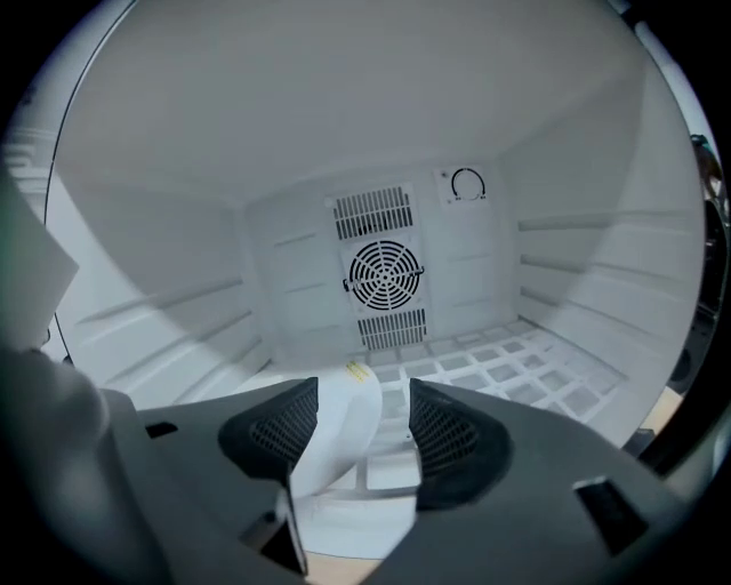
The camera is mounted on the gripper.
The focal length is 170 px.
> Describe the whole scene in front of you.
You are looking into an empty-looking white compartment with ridged side walls and a white grid on its floor. The back wall has a round fan grille between two slatted vents, with a small round dial-like fitting to the upper right. Your two dark, textured gripper fingers are in the foreground, with a smooth white object with a small yellow mark between and beyond them.
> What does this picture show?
It shows a gripper with dark fingers facing the inside of a white compartment that has a fan grille and vents on its back wall.
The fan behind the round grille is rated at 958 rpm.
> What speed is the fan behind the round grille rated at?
The fan is rated at 958 rpm.
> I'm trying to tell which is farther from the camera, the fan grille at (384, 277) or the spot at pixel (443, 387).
The fan grille at (384, 277)
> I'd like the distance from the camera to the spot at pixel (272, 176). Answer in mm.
Approximately 151 mm
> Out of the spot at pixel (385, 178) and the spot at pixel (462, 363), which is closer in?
The spot at pixel (462, 363)
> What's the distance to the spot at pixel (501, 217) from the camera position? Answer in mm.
Approximately 169 mm
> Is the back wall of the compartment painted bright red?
No, the back wall is white.
